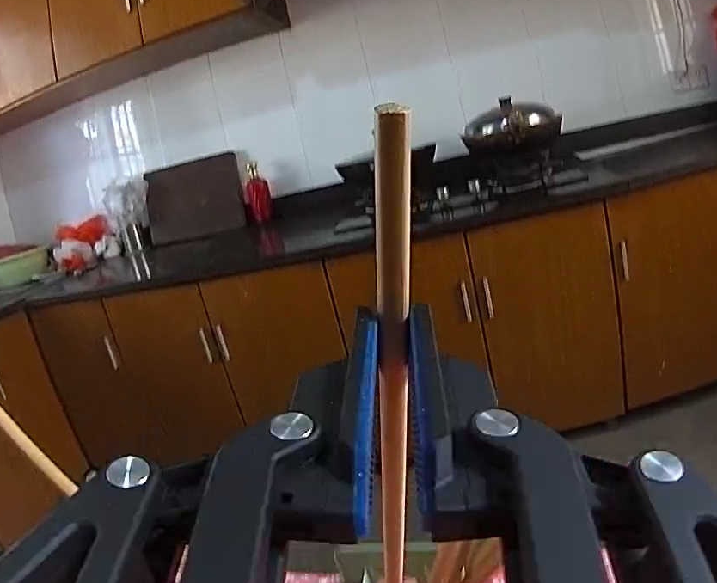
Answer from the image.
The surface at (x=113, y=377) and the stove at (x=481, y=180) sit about 1.4 metres from each other.
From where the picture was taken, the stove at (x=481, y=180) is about 1.5 metres away.
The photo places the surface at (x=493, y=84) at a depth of 1.7 metres.
